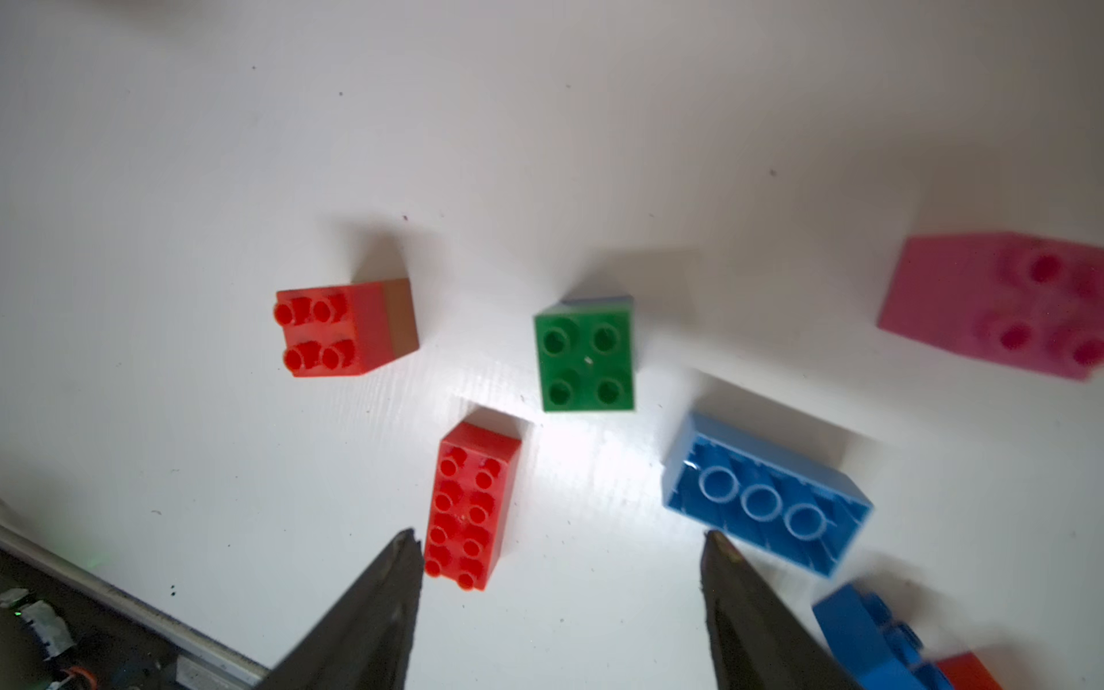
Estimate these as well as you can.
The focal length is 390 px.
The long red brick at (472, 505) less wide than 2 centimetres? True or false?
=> False.
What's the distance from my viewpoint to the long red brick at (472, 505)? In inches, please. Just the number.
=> 6.3
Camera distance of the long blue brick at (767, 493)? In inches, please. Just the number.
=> 5.5
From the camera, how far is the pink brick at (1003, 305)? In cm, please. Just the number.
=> 10.3
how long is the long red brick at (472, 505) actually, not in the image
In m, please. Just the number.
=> 0.065
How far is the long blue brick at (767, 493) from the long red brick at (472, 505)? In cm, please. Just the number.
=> 11.3
